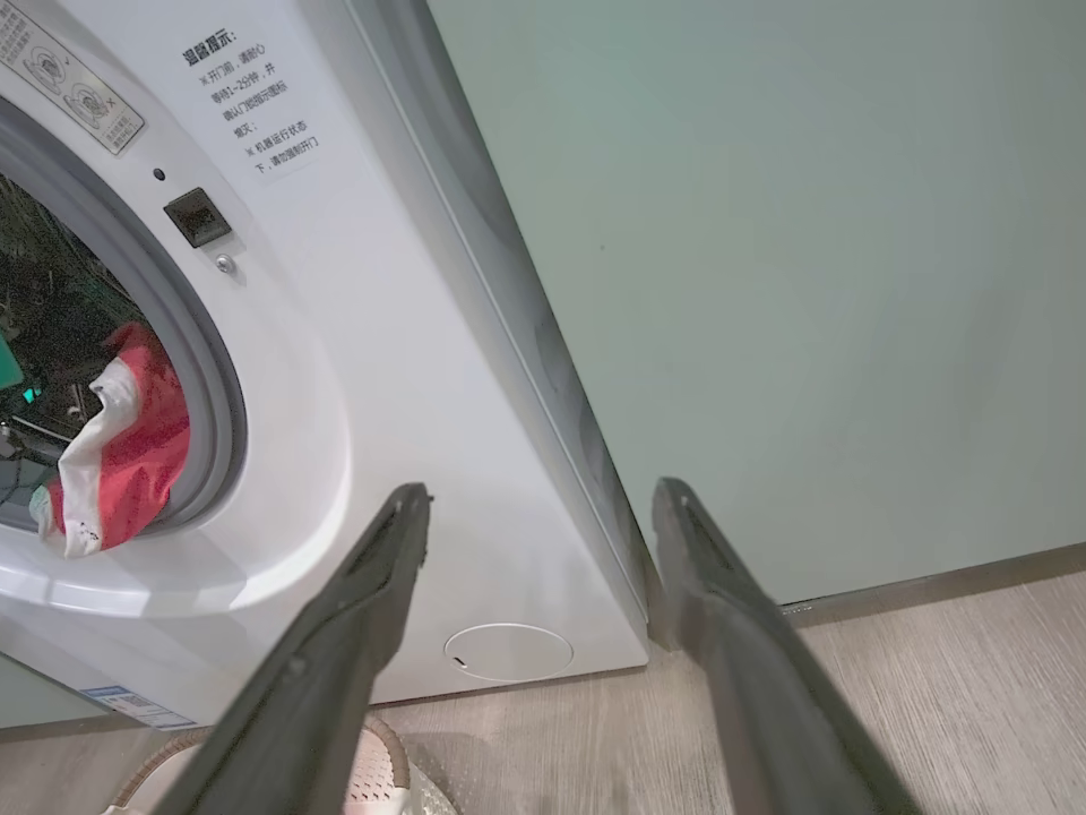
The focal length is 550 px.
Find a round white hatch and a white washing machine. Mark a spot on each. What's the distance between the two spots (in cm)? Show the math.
Round white hatch: pixel (508, 650), depth ~ 47.7 cm
White washing machine: pixel (355, 397), depth ~ 29.7 cm
Gap in the image plane ~ 22.6 cm
Depth gap = 47.7 - 29.7 = 18.0 cm
Distance = sqrt(gap in the image plane**2 + depth gap**2) = sqrt(22.6**2 + 18.0**2) = 28.9 cm
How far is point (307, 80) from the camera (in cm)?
20.0
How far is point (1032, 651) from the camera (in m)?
0.42
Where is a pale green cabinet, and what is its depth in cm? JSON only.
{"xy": [887, 284], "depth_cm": 25.5}
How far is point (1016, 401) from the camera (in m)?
0.30
